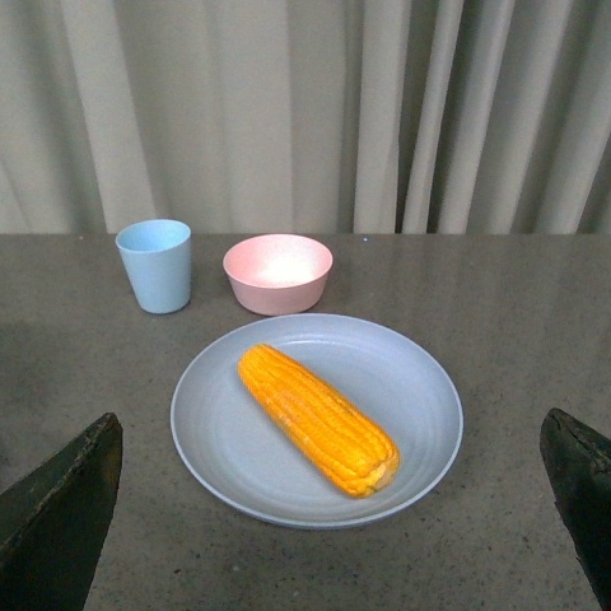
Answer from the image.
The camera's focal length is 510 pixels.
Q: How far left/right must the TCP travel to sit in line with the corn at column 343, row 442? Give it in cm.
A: To line the gripper up with the corn at column 343, row 442, it needs to move 2.8 cm right.
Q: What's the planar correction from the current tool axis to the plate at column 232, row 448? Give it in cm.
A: The alignment correction needed for the plate at column 232, row 448 in the tool frame is 5.1 cm left and 21.1 cm down.
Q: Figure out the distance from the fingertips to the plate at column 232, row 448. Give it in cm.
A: The plate at column 232, row 448 is located 29.8 cm from the end effector's fingertips.
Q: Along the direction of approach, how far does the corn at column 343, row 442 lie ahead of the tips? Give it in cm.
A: The axial distance from the jaws to the corn at column 343, row 442 is 17.3 cm.
